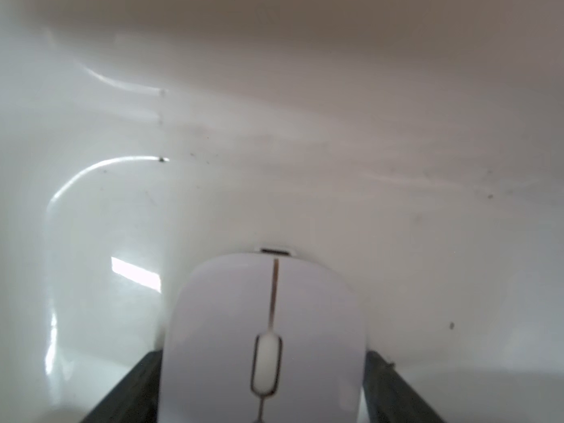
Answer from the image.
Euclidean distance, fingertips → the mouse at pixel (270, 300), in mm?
The fingertips are 34 millimeters from the mouse at pixel (270, 300).

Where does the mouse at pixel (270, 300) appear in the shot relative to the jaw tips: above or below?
The mouse at pixel (270, 300) appears above the jaw tips in the shot.

